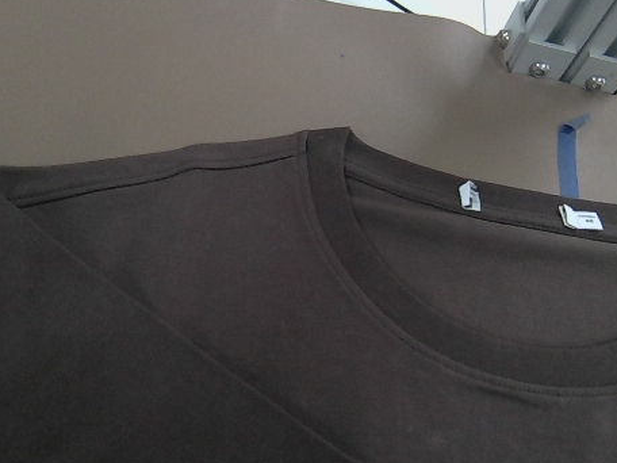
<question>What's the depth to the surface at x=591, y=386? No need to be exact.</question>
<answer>That's 0.25 m.</answer>
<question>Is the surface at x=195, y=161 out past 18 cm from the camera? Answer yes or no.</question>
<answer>Yes</answer>
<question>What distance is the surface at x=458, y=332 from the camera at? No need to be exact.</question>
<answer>Roughly 0.26 m.</answer>
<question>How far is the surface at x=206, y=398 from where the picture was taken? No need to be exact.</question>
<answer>Looks like 0.23 m.</answer>
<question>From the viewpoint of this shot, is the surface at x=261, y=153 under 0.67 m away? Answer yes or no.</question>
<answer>Yes</answer>
